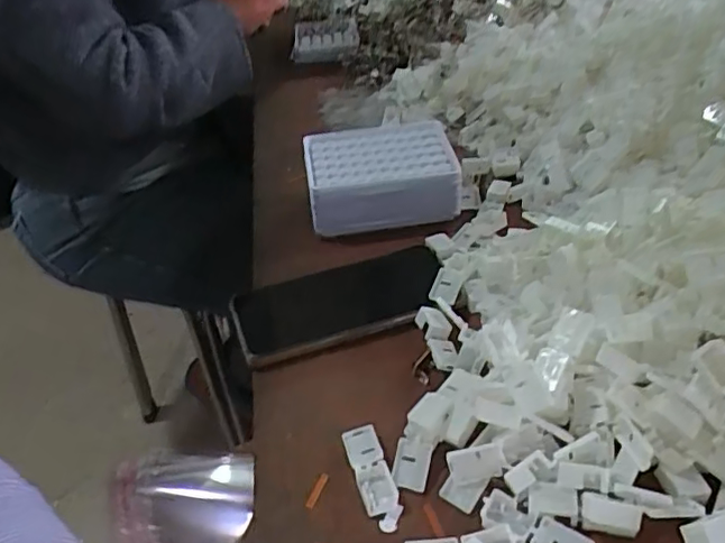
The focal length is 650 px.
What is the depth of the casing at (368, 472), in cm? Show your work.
Edges: (354, 428), (394, 532)
Real size ≈ 6.4 cm
Size in pixels = √((394 - 354)² + (532 - 428)²) = 111 px
Depth = focal length × real size / size in pixels = 650 × 6.4 / 111 = 37.5 cm
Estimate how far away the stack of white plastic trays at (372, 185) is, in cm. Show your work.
Edges: (307, 187), (461, 167)
Real size ≈ 14.2 cm
Size in pixels = √((461 - 307)² + (187 - 167)²) = 155 px
Depth = focal length × real size / size in pixels = 650 × 14.2 / 155 = 59.5 cm
